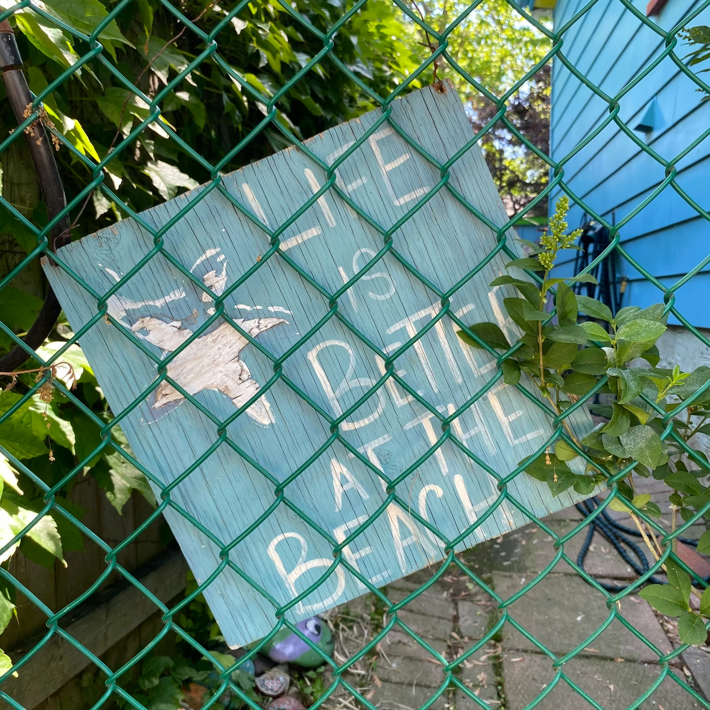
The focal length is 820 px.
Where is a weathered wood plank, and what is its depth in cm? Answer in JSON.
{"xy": [318, 365], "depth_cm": 63.0}
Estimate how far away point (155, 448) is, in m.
0.62
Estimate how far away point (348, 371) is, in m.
0.63
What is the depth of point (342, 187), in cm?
62.4
